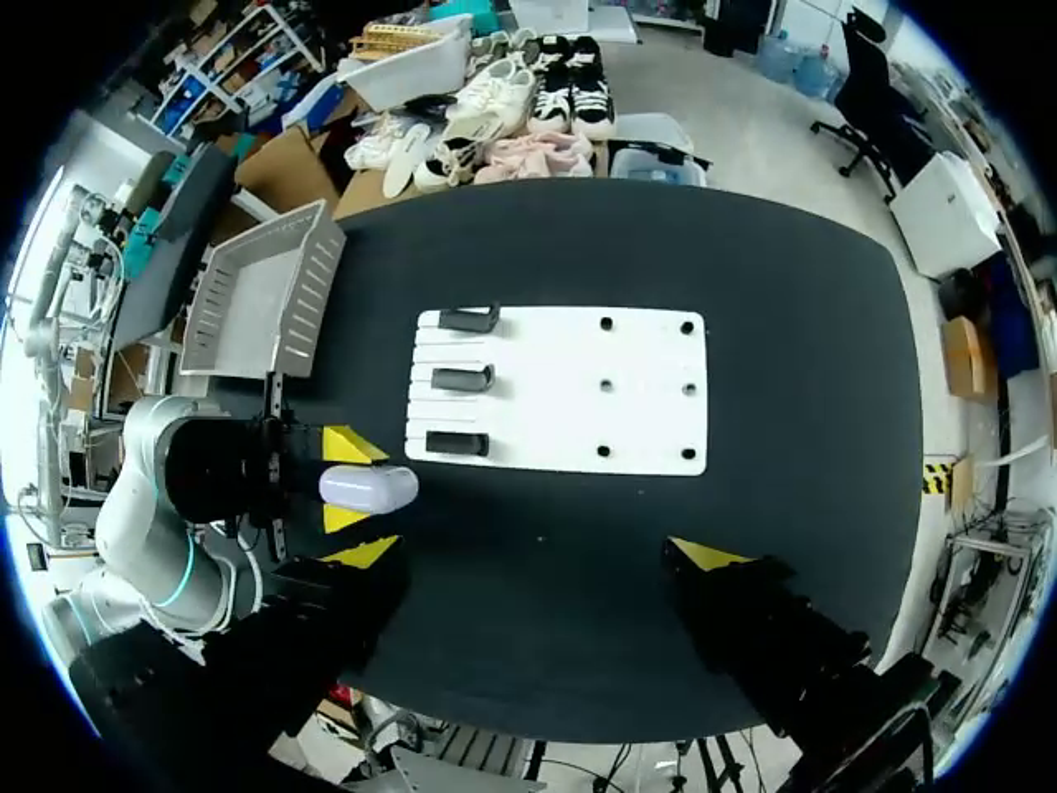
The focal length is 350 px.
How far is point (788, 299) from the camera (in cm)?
30.4
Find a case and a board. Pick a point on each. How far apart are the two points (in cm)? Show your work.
Case: at (372, 486), depth ≈ 15.9 cm
Board: at (570, 415), depth ≈ 32.4 cm
Gap in the image plane ≈ 12.0 cm
Depth gap = 32.4 - 15.9 = 16.5 cm
Distance = √(gap in the image plane² + depth gap²) = √(12.0² + 16.5²) = 20.4 cm
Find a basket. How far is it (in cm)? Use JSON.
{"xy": [250, 298], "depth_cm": 44.1}
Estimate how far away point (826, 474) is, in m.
0.279
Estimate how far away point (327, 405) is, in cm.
38.1
